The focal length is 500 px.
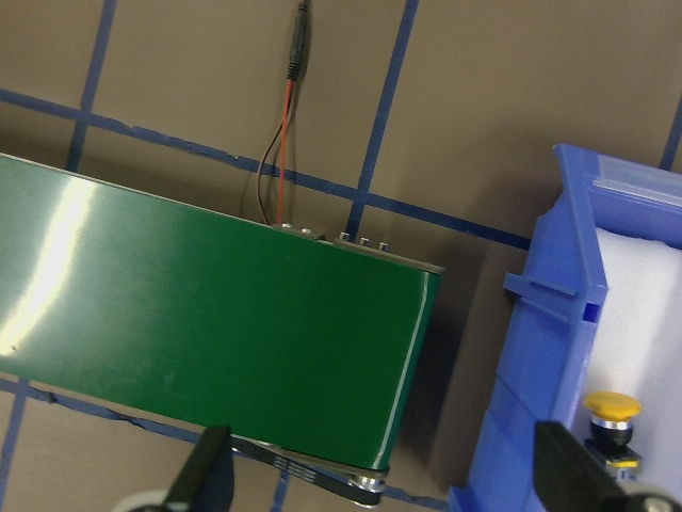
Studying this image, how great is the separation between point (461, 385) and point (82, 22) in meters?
0.43

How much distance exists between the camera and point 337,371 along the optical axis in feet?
1.15

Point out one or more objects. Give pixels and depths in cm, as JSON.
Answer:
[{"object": "yellow button", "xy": [611, 422], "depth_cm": 36.3}]

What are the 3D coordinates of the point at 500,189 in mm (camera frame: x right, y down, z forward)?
(131, -56, 409)

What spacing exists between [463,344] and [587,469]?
0.31m

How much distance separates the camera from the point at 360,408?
0.35 meters

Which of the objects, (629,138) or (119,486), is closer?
(629,138)

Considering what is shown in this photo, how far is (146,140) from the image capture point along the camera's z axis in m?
0.41

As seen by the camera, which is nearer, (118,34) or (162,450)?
(118,34)

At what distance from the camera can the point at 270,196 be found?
41.1cm

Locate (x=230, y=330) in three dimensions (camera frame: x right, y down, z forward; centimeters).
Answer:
(-7.8, 5.1, 34.8)

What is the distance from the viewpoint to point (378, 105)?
403 mm

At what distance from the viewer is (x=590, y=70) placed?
1.310 feet

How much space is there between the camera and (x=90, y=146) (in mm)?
408

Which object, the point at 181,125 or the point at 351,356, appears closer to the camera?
the point at 351,356

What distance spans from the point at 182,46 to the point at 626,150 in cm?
37.2

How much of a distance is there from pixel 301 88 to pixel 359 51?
5.5 cm

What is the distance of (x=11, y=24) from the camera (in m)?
0.40
